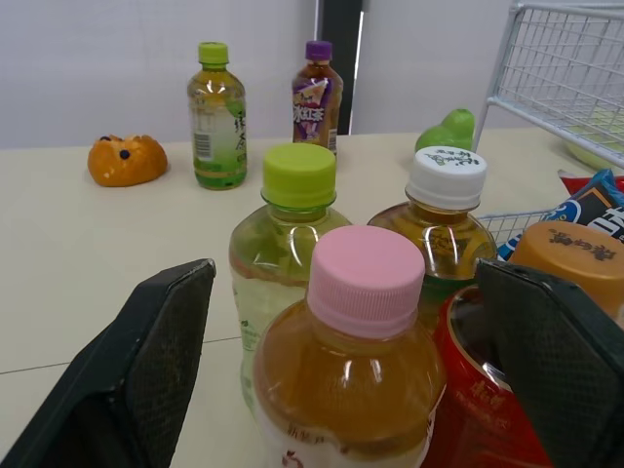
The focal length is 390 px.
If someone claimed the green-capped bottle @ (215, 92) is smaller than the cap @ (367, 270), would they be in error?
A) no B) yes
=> B)
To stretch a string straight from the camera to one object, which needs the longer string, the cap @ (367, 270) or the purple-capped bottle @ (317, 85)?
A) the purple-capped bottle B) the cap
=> A)
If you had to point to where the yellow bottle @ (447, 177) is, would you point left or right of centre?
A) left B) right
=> B)
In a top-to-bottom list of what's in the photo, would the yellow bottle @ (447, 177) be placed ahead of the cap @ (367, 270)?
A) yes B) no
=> A)
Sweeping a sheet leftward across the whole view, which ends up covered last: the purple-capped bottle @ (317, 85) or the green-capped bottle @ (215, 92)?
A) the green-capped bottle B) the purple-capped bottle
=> A)
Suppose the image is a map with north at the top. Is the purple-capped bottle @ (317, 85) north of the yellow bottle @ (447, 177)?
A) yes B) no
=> A)
